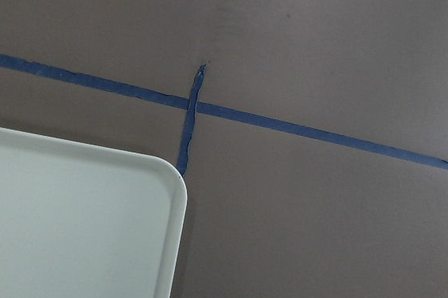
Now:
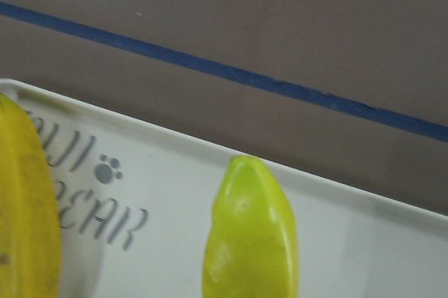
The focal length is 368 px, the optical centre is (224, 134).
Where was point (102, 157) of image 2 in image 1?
out of view
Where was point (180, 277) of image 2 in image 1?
out of view
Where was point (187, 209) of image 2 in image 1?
out of view
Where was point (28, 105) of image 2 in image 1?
out of view
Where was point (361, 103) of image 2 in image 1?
[61, 69]
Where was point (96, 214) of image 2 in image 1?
out of view
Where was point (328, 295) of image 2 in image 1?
[38, 227]
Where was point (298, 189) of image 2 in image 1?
[6, 144]
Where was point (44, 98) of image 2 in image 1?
out of view
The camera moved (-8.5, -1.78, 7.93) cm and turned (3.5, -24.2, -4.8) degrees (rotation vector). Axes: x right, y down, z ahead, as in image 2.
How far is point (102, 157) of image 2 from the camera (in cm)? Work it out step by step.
Same point in image 1: out of view, so can't triangulate
Depth ≈ 25.3 cm
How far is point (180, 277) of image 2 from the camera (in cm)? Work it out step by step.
Same point in image 1: out of view, so can't triangulate
Depth ≈ 23.6 cm
